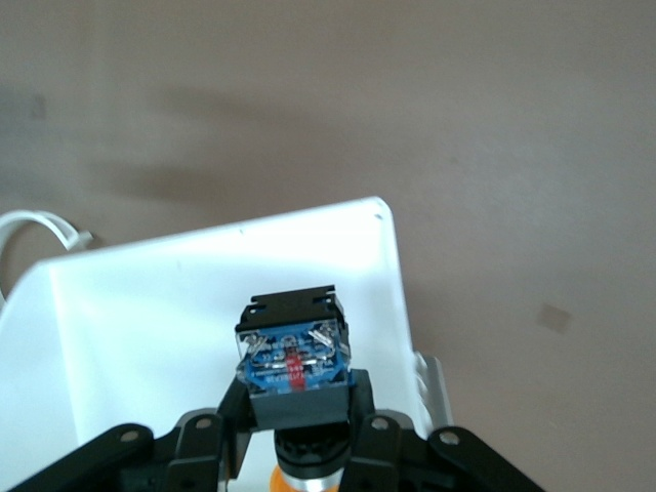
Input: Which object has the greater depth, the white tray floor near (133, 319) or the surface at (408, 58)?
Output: the surface at (408, 58)
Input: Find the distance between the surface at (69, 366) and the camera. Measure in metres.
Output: 0.296 m
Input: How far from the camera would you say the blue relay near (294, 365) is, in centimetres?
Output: 14.4 cm
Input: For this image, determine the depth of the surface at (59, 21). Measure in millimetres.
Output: 521 mm
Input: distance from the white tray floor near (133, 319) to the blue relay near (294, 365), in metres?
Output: 0.196 m
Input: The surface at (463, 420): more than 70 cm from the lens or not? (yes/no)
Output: no
